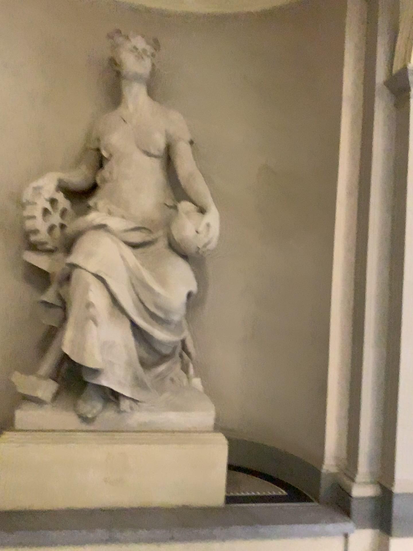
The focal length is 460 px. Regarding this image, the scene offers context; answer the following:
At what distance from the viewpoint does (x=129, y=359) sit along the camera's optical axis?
3.18 metres

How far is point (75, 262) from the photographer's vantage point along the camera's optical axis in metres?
2.99

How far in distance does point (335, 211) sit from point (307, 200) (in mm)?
421

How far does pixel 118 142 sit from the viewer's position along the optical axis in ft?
12.2

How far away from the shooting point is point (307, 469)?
358 centimetres

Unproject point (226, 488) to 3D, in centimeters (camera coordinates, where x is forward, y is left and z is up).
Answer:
(352, -14, -165)

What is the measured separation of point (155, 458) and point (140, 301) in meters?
1.10

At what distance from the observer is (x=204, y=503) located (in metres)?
3.25

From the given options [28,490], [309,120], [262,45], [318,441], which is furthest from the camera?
[262,45]

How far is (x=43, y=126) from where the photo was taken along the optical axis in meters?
4.05

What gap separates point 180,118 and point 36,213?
1.46 meters

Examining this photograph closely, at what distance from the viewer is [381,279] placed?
3379 mm

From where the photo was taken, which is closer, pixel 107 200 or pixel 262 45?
pixel 107 200

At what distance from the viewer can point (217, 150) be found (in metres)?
4.41

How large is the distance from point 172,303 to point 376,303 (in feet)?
4.95

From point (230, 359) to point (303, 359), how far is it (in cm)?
72

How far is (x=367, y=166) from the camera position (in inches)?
137

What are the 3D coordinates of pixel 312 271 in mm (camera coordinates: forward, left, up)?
(3855, -881, 23)

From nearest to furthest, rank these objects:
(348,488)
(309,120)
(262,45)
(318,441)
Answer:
(348,488), (318,441), (309,120), (262,45)

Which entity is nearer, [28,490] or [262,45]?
[28,490]

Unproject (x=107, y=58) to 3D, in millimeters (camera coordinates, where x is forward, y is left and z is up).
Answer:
(4336, 946, 2043)

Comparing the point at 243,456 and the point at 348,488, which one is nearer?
the point at 348,488

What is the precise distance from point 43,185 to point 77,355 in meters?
1.42
